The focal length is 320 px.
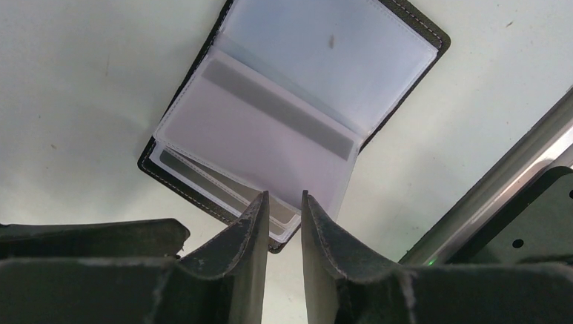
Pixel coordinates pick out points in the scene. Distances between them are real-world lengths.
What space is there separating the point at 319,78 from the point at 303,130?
0.029 meters

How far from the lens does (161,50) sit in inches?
6.92

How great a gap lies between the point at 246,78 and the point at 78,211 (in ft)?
0.481

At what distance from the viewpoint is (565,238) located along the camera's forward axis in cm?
18.7

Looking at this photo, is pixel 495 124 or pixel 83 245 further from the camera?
pixel 495 124

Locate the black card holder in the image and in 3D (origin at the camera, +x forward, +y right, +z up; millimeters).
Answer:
[408,26], at (162, 62, 69)

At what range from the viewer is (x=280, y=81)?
17.6 cm

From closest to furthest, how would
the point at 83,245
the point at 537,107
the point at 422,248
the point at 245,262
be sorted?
the point at 245,262 < the point at 83,245 < the point at 537,107 < the point at 422,248

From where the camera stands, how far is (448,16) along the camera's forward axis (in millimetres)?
161

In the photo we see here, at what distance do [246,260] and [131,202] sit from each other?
0.161 meters

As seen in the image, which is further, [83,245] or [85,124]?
[85,124]

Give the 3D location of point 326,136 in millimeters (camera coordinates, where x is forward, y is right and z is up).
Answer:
(179, 22, 14)

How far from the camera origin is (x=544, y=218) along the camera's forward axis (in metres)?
0.184

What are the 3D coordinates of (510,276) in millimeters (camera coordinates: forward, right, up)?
(32, 23, -12)

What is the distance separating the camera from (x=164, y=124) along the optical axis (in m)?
0.180

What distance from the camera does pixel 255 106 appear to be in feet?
0.580

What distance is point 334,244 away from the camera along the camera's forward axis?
0.089 metres

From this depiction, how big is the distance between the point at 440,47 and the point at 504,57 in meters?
0.034
